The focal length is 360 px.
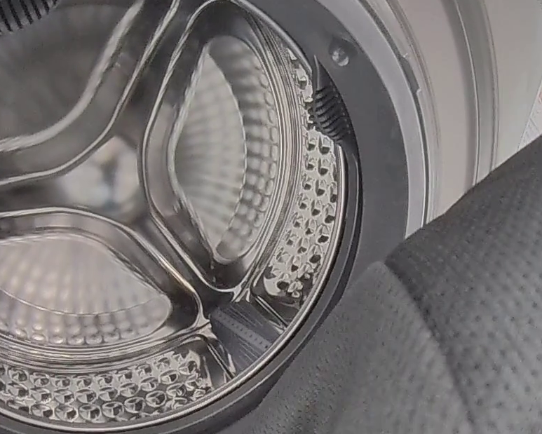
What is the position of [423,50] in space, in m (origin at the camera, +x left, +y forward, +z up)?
(-0.086, 0.197, 0.101)

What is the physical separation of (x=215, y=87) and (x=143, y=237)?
20.9cm

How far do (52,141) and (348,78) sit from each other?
32.3 centimetres

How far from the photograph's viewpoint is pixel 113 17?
383 millimetres

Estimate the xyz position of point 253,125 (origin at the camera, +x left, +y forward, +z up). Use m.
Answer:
(0.025, 0.500, 0.125)

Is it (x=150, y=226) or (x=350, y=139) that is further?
(x=150, y=226)

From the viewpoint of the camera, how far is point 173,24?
1.365 ft

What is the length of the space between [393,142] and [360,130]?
23 mm

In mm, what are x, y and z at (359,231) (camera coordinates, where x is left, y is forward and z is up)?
(-67, 272, -10)

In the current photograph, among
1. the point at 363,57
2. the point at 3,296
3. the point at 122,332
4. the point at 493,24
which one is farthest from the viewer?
the point at 122,332

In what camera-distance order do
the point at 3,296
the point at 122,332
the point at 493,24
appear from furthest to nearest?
the point at 122,332, the point at 3,296, the point at 493,24

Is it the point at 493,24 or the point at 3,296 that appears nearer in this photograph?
the point at 493,24

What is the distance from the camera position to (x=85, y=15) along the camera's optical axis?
36.5 centimetres

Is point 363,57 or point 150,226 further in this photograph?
point 150,226

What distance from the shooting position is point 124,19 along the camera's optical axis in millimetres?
391

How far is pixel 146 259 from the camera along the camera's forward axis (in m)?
0.462

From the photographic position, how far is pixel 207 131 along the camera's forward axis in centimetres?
46.7

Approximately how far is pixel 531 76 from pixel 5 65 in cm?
48.9

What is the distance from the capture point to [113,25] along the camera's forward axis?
384 millimetres

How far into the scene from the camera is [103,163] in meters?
0.397

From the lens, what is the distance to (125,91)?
1.302ft

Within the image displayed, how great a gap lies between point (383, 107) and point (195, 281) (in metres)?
0.389

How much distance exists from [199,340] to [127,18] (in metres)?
0.432
